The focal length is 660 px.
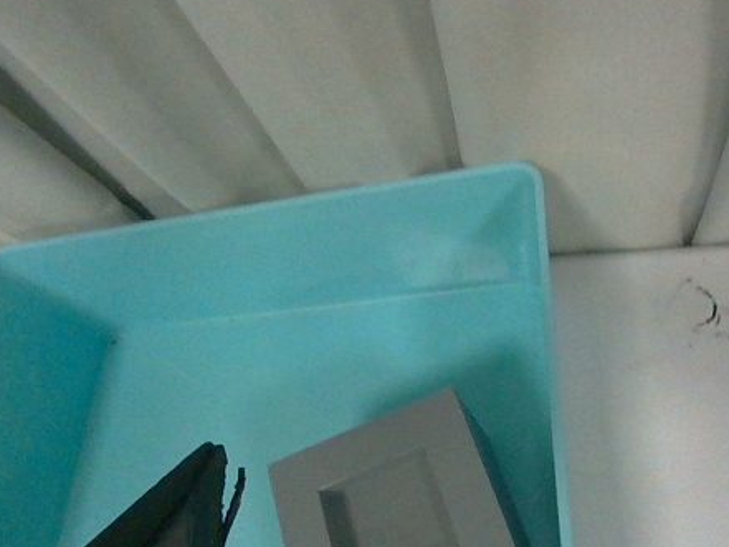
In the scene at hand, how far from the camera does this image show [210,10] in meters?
0.230

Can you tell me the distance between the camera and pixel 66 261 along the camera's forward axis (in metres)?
0.393

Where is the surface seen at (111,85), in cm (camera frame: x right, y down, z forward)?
(-9.9, -7.4, 26.9)

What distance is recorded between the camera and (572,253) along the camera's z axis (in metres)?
0.380

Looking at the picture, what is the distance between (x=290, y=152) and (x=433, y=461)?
0.152 metres

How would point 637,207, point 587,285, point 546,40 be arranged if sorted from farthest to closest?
1. point 587,285
2. point 637,207
3. point 546,40

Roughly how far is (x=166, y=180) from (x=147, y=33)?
8.2 centimetres

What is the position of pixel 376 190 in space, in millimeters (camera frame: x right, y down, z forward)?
(6, -39, 315)

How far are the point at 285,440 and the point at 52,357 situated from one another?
6.21 inches

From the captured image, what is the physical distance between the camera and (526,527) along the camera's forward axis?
0.312m

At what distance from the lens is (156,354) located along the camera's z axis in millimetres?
447

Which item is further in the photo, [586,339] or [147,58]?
[586,339]

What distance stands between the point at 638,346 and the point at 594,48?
17.4 centimetres

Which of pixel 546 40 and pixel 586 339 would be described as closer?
pixel 546 40

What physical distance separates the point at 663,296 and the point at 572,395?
0.075 meters

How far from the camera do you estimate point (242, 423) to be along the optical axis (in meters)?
0.398

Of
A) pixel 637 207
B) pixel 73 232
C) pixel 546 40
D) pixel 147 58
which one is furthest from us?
pixel 73 232

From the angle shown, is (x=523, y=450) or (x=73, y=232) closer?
(x=523, y=450)

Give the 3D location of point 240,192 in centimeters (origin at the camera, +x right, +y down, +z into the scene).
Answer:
(-6.3, -4.2, 34.7)

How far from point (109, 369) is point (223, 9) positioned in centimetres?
29.8

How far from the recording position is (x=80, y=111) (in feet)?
0.909

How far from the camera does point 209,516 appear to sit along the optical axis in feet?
0.306

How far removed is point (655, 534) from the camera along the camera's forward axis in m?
0.297
